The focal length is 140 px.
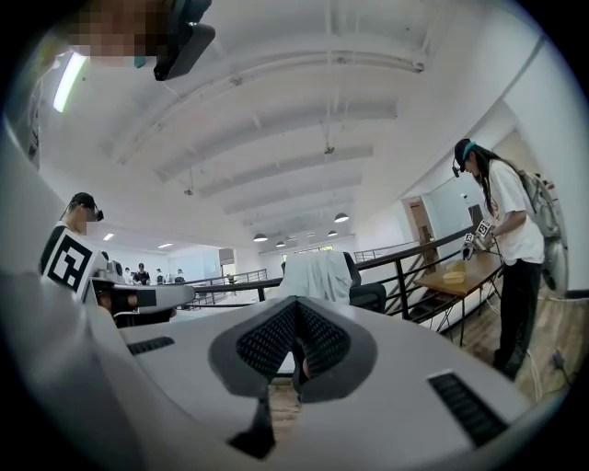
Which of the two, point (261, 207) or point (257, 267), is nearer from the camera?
point (261, 207)

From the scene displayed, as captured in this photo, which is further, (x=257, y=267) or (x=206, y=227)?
(x=257, y=267)

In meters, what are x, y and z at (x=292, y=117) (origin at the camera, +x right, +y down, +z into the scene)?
(-0.022, -2.189, 2.248)

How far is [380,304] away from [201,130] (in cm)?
340.7

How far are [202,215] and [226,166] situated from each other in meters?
2.46

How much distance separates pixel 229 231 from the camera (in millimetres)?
5808

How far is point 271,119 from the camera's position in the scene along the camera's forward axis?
2.21m

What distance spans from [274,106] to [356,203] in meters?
5.31

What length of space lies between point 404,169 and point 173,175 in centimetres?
558.0

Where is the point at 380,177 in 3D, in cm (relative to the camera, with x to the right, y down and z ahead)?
(261.0, -161.0, 362.6)

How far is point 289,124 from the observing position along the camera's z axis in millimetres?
2394

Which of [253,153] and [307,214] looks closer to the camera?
[253,153]

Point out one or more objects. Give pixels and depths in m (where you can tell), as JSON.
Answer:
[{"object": "wooden table", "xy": [473, 280]}, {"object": "white shirt", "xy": [511, 243]}, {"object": "chair", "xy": [371, 296], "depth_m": 0.477}, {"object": "black railing", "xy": [402, 279], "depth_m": 1.158}]

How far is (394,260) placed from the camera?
123.0cm

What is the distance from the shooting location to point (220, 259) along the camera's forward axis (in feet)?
20.86

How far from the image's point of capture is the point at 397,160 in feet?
8.82

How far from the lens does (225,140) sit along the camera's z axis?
2.42 meters

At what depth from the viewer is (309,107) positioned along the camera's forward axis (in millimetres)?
2061
